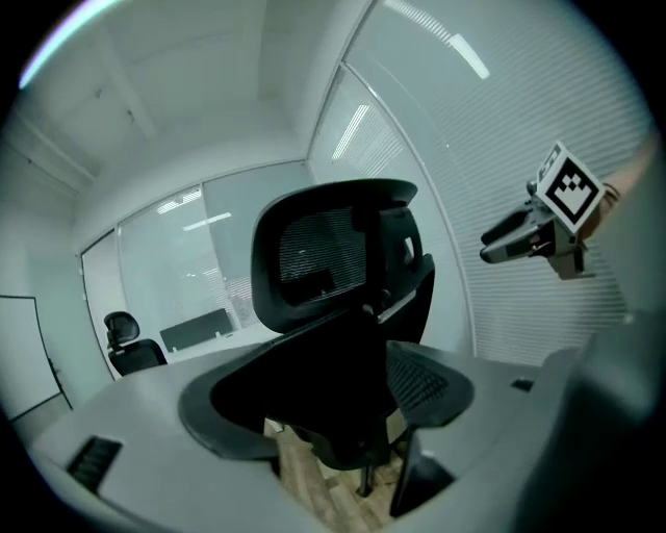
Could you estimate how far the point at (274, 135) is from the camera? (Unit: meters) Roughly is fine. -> 1.68 m
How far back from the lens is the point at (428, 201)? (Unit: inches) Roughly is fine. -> 28 in
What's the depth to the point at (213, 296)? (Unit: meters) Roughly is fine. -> 1.30 m
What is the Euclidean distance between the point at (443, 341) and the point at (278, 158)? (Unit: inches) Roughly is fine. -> 97 in
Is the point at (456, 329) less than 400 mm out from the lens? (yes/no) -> no
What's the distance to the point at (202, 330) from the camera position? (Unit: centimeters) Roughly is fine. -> 120 cm
